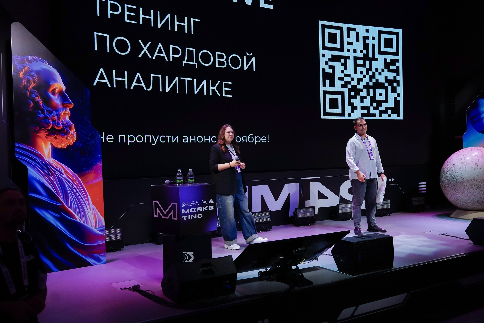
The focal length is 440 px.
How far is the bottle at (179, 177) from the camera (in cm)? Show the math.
Edge pixels: (179, 169), (179, 184)
Real size ≈ 16.3 cm
Size in the image = 184 - 169 = 15 px
Distance = focal length * real size / size in the image = 440 * 16.3 / 15 = 478.1 cm
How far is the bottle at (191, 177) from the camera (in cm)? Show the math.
Edge pixels: (190, 168), (190, 183)
Real size ≈ 16.5 cm
Size in the image = 183 - 168 = 15 px
Distance = focal length * real size / size in the image = 440 * 16.5 / 15 = 484.0 cm
